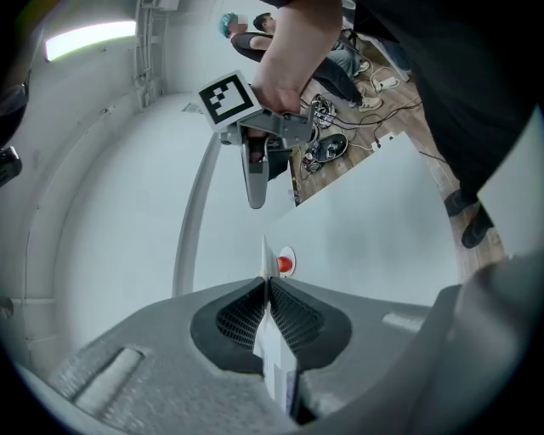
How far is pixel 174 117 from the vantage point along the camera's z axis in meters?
1.496

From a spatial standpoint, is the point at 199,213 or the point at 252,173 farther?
the point at 199,213

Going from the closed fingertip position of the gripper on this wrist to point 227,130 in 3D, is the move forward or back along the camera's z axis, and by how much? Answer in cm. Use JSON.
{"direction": "forward", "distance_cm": 4.9}

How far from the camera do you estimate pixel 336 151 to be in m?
1.257

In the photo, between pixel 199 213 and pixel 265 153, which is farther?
pixel 199 213

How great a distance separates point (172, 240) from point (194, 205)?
0.442 m

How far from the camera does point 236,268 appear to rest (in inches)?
48.09

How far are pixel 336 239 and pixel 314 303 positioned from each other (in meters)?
0.408

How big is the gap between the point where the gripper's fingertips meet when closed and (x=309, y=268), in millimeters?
466

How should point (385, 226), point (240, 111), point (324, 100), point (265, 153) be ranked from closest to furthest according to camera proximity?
point (240, 111), point (265, 153), point (385, 226), point (324, 100)

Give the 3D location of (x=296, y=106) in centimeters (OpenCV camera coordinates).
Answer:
(3.8, -16.2, 15.7)

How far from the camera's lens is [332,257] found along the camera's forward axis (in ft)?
1.354

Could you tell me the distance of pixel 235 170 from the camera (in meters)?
1.666

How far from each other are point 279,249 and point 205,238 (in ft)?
2.696

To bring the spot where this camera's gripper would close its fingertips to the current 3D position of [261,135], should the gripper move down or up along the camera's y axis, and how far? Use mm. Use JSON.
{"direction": "up", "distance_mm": 162}

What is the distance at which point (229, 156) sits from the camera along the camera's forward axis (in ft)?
5.647

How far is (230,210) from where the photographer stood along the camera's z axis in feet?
4.690

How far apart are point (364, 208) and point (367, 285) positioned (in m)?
0.219

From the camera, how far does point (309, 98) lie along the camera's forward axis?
1.812m

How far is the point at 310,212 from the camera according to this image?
564 millimetres

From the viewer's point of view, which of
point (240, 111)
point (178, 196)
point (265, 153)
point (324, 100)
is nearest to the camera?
point (240, 111)

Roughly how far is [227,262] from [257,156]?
125.1 cm

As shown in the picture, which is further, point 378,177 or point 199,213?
point 199,213

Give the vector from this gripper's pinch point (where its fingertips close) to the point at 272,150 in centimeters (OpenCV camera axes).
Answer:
(-0.6, -16.0, 9.2)

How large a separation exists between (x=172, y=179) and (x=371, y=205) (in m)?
1.642

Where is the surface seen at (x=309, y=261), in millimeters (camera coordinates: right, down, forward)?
(167, 201, 520)

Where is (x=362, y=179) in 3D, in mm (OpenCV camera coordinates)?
(280, -107, 338)
